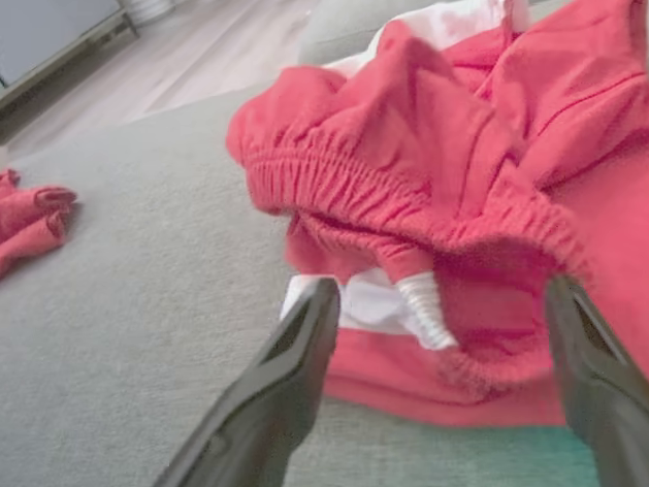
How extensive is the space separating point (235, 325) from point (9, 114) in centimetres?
305.4

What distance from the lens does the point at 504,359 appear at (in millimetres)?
130

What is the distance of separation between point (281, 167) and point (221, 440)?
0.312 ft

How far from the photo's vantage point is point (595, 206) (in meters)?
0.165

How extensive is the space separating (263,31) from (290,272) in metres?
2.195

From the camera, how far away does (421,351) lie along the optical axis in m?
0.142

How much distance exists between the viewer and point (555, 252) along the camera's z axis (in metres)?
0.123

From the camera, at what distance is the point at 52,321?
0.905 feet

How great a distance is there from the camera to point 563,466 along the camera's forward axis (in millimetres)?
123

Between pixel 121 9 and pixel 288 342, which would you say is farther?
pixel 121 9

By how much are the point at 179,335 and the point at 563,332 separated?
17.4cm

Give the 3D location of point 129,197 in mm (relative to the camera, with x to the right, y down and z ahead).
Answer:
(-117, -28, 345)

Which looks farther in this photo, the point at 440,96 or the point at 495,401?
the point at 440,96

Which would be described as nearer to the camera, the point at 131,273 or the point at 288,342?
the point at 288,342

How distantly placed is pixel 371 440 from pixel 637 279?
3.66 inches

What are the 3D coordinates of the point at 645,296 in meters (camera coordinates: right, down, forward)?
(0.090, 0.015, 0.128)

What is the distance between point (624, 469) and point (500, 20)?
0.219m

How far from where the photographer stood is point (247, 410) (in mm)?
79

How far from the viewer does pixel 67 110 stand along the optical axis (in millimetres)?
2414

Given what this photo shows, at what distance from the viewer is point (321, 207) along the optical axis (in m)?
0.147

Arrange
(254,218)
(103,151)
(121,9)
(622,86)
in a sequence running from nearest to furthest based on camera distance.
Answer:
(622,86) → (254,218) → (103,151) → (121,9)

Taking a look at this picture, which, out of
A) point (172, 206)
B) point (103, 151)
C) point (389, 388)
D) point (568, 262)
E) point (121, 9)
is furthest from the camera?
point (121, 9)

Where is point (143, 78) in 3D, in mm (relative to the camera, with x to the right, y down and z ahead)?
(-734, -685, 2321)
